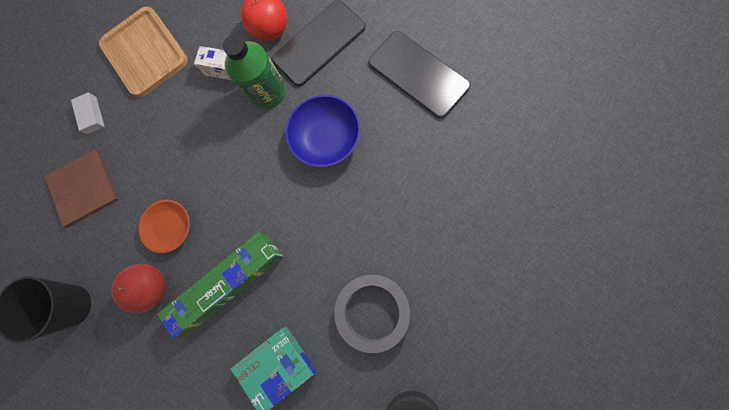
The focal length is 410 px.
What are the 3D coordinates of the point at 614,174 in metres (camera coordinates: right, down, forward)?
(0.364, -0.044, 0.591)

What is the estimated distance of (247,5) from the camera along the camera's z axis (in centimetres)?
63.2

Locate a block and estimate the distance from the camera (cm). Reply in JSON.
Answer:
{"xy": [87, 113], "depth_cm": 68.0}

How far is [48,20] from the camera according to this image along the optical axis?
0.745 m

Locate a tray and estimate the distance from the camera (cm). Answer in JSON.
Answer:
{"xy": [142, 52], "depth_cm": 70.8}

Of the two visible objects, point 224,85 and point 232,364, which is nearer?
point 232,364

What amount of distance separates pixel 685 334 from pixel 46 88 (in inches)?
42.31

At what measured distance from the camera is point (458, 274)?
588 mm

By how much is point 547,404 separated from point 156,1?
0.902m

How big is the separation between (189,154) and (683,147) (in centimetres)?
75.2

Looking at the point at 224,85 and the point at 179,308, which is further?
the point at 224,85

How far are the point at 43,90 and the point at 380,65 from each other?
59.6 centimetres

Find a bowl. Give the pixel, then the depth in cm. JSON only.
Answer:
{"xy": [322, 130], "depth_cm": 64.6}

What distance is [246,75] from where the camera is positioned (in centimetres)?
56.9

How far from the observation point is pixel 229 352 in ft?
1.974

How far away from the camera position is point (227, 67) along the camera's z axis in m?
0.574

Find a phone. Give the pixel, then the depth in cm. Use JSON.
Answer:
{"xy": [318, 43], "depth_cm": 67.0}

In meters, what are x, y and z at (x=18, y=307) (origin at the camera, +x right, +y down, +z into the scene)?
(-0.501, 0.149, 0.589)

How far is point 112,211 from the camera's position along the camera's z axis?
2.173ft

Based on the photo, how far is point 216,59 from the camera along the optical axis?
65.0 cm

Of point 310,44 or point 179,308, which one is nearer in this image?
point 179,308
